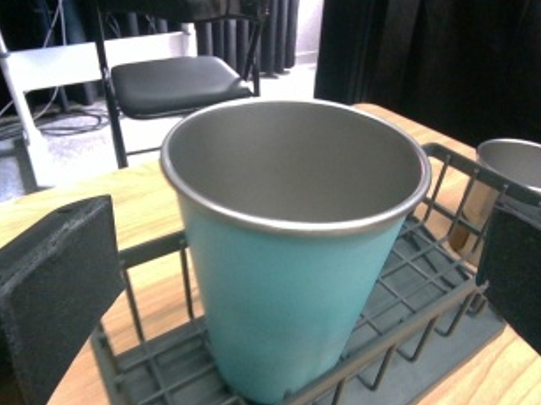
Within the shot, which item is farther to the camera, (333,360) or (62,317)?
(333,360)

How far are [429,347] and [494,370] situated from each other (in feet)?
0.16

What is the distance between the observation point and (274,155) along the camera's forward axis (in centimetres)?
16.7

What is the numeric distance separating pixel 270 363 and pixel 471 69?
1366mm

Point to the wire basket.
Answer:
[418, 316]

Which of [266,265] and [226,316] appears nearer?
[266,265]

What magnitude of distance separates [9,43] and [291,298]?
6.377ft

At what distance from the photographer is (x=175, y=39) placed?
1698 millimetres

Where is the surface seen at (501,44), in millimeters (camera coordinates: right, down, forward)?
(684, -468, 1139)

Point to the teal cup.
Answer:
(289, 254)

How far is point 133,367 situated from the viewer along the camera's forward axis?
189 millimetres

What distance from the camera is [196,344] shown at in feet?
0.67

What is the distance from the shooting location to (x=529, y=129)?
1134 millimetres

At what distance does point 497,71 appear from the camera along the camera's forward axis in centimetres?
116.9

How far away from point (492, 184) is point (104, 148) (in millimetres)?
1665

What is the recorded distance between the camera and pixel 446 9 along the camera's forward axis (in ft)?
4.11

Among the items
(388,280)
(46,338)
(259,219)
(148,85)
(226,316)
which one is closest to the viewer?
(46,338)

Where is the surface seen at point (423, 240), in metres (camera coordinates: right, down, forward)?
(0.110, 0.027, 0.278)

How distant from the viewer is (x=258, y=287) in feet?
0.37
